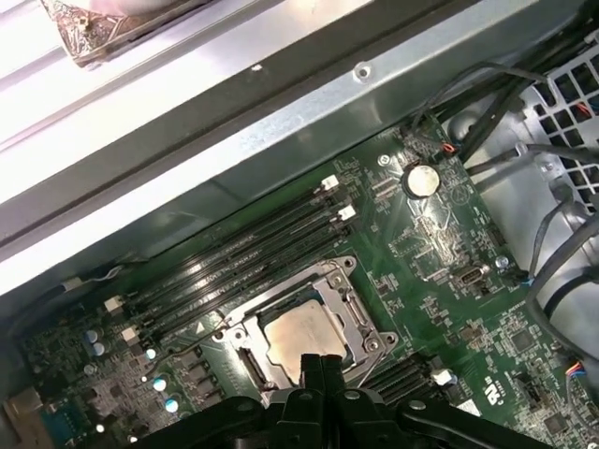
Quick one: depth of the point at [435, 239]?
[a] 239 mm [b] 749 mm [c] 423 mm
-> [a]
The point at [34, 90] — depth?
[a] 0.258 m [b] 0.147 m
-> [a]
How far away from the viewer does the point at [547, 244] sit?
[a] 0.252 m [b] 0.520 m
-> [a]
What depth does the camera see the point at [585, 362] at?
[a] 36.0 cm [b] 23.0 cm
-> [b]
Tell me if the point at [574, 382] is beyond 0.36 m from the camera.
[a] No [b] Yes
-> [a]
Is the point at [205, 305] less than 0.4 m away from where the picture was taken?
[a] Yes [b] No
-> [a]
